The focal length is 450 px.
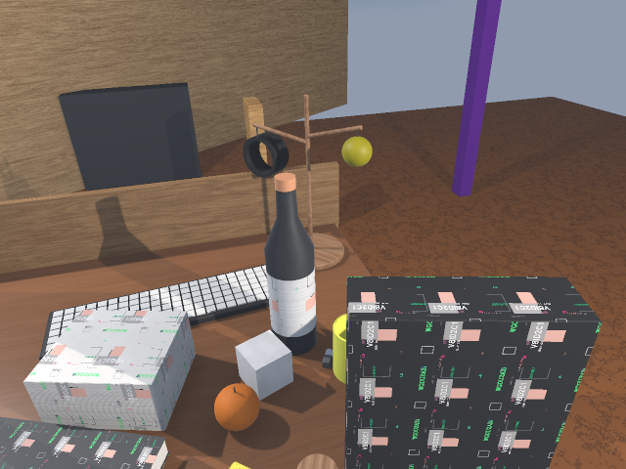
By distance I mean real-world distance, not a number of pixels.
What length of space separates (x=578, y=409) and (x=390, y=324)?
4.986 ft

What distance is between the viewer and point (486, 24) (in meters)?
2.54

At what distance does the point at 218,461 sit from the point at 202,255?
0.53 m

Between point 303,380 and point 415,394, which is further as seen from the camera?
point 303,380

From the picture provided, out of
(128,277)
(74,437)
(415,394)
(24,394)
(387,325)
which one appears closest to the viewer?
(387,325)

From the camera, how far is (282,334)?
28.34 inches

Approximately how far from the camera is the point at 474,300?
0.38 m

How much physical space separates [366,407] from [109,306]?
612 mm

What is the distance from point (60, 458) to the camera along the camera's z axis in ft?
1.81

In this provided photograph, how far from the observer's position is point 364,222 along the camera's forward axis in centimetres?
276.4

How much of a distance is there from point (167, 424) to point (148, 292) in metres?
0.32

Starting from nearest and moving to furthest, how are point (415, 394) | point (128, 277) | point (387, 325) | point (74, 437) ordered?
point (387, 325) < point (415, 394) < point (74, 437) < point (128, 277)

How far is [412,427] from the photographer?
41.6 centimetres

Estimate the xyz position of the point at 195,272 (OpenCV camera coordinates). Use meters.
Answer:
(-0.255, 0.082, 0.965)

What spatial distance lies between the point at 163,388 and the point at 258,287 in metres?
0.30

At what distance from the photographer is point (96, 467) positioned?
0.54 metres

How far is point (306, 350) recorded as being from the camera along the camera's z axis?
73.9 centimetres

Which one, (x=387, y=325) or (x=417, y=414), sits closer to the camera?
(x=387, y=325)

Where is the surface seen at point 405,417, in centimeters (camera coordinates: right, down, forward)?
(8.5, 16.9, 41.0)

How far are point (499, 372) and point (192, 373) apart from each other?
1.612 ft

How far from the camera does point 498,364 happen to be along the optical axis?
37.4 cm

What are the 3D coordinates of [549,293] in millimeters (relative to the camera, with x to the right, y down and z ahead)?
(202, 51, 381)
